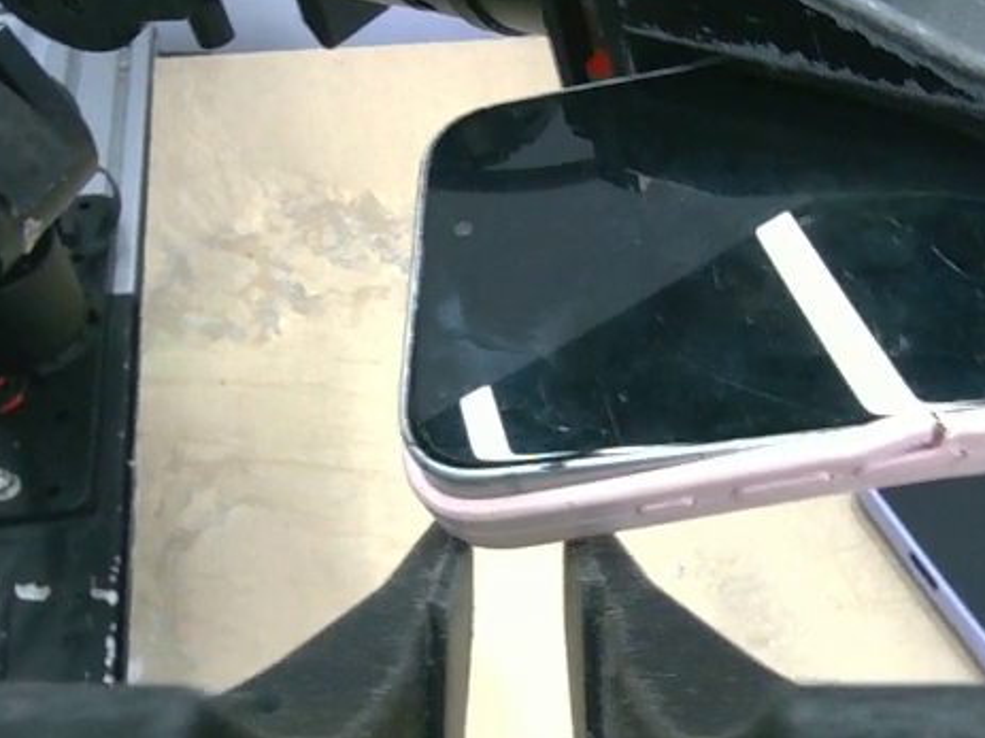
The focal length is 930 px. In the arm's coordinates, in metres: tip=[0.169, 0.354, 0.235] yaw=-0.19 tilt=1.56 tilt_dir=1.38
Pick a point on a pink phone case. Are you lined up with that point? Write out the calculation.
Pink phone case: at (952, 441)
Spot straight below the gripper: (517, 528)
Error right in the image ≈ 0.047 m
Error up in the image ≈ -0.016 m, ignoring height (the point only appears above the landing spot because of the viewpoint)
Image right, in the arm's axes = (cos(yaw), sin(yaw)) = (cos(-0.19), sin(-0.19)) = (0.982, -0.189)
Image up, in the arm's axes = (-sin(yaw), cos(yaw)) = (0.189, 0.982)
Move = error right × image right + error up × image up = 0.047 × (0.982, -0.189) + (-0.016) × (0.189, 0.982) = (0.043, -0.025) m
New position = tip + move = (0.169, 0.354) + (0.043, -0.025) = (0.212, 0.329) m
Length of the move = √(0.043² + (-0.025)²) = 0.050 m
Lined up (within 0.02 m)? 0.050 ≥ 0.02, so no
